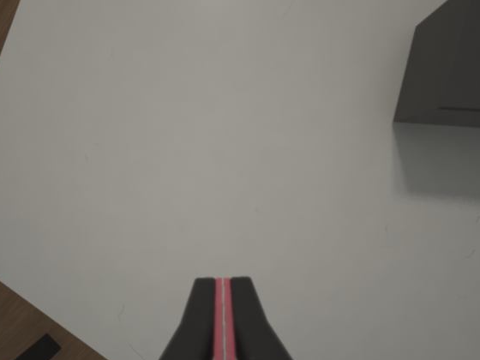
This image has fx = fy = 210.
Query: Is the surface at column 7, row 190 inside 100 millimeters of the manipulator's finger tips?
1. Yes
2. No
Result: 2
